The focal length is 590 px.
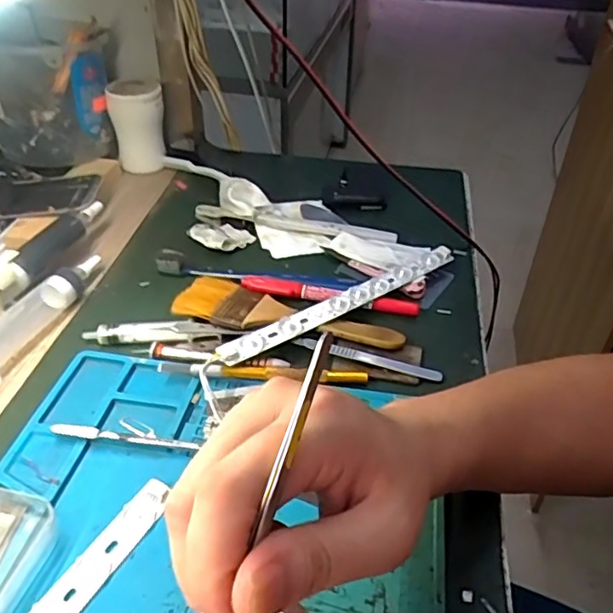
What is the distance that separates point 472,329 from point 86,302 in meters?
0.29

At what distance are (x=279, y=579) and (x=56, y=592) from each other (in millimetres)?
167

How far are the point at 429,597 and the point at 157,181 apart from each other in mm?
479

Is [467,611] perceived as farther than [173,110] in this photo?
No

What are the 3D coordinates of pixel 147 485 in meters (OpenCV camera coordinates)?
(-0.086, 0.097, 0.326)

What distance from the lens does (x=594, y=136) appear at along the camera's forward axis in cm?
100.8

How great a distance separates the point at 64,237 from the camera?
51.3 centimetres

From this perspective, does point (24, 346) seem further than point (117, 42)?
No

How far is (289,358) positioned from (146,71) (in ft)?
1.32

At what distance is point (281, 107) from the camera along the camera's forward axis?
122.9 centimetres

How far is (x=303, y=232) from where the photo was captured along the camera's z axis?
20.93 inches

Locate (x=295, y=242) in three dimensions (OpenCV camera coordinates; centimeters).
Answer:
(-0.9, -5.7, 52.8)

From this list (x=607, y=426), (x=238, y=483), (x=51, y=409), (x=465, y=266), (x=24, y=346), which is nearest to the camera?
(x=238, y=483)

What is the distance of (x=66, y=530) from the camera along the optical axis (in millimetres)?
311

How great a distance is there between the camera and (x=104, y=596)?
284 mm

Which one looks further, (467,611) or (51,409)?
(51,409)

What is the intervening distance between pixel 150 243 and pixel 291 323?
16.3 centimetres

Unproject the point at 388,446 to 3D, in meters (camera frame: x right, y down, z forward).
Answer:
(0.030, 0.050, 0.210)

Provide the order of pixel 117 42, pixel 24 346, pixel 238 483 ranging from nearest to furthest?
pixel 238 483 → pixel 24 346 → pixel 117 42

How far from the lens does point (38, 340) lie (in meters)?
0.43

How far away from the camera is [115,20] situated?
0.61 m

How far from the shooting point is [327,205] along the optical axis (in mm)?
569

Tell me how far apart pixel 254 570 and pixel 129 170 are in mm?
540
